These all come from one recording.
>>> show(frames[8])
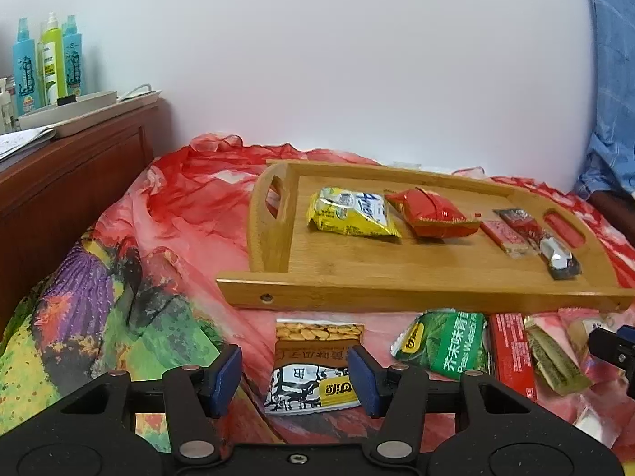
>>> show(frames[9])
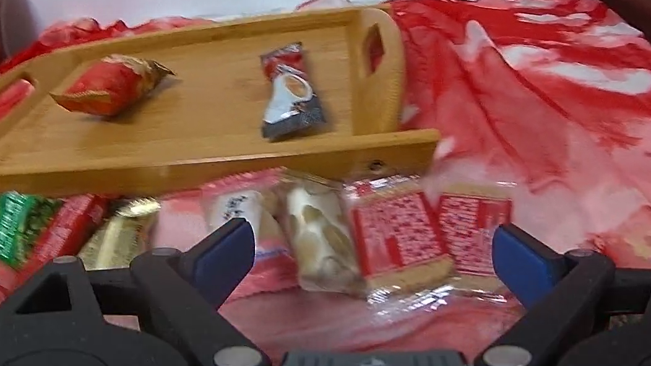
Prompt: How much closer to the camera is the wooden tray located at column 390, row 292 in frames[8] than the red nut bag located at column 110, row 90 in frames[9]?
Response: 0.081 m.

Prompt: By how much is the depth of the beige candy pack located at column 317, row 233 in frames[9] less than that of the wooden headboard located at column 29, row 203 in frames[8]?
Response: 0.076 m.

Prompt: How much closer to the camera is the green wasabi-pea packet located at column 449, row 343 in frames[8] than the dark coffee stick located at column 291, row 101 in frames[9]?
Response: 0.088 m.

